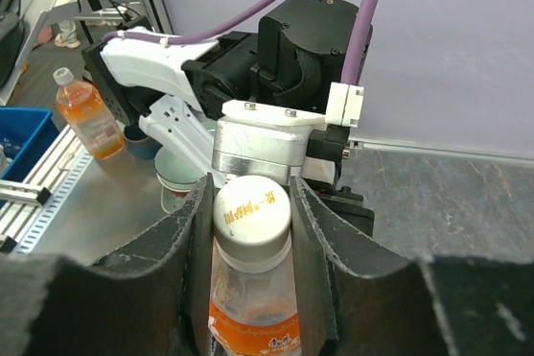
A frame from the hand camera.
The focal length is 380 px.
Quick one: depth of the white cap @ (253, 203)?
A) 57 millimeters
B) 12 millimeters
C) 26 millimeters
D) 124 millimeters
D)
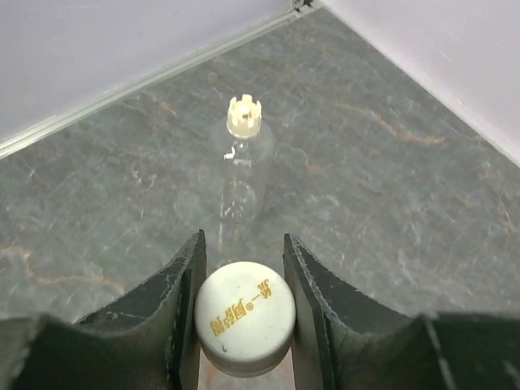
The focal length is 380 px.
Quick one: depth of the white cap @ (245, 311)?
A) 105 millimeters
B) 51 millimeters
A)
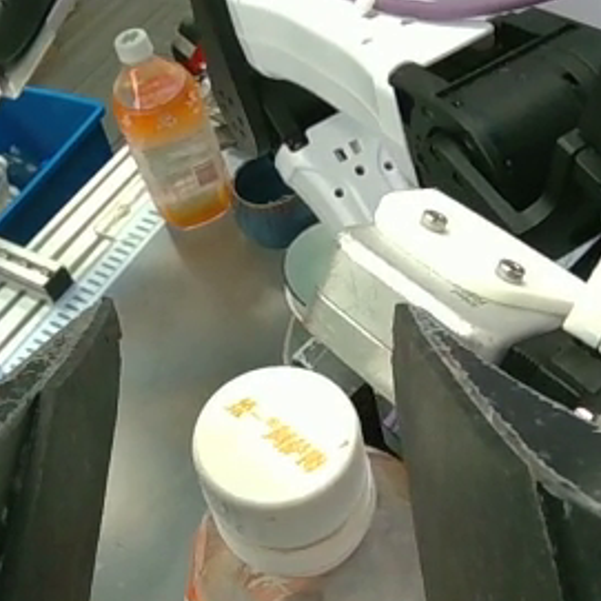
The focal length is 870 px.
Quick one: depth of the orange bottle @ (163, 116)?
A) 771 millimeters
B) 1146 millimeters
A)
